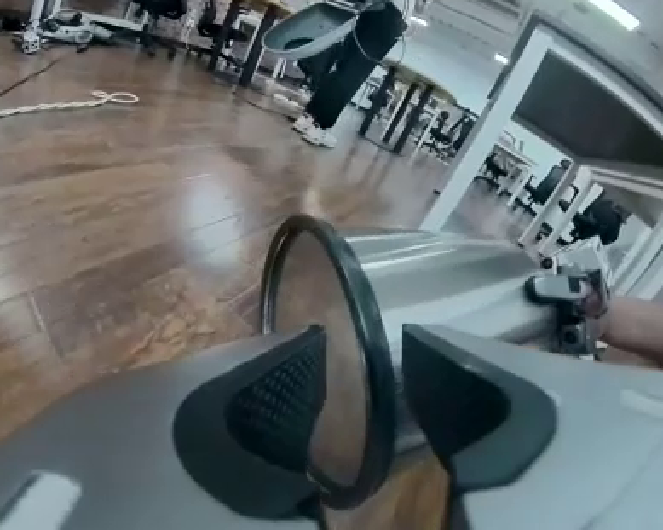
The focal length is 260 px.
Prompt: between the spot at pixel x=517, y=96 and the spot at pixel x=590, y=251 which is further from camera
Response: the spot at pixel x=517, y=96

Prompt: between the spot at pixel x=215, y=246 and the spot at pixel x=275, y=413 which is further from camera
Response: the spot at pixel x=215, y=246

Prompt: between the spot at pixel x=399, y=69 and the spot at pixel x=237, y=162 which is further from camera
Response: the spot at pixel x=399, y=69

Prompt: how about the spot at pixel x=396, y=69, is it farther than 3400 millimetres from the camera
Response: no

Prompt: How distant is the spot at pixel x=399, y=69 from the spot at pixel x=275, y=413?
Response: 2194 millimetres

